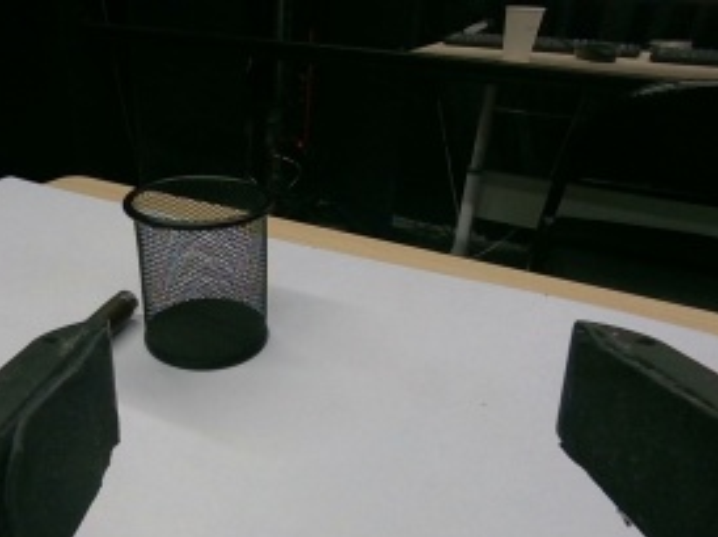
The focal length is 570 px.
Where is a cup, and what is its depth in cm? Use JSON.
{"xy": [200, 229], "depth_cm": 30.6}
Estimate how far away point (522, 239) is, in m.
1.99
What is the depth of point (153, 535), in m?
0.25
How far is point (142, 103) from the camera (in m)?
1.67
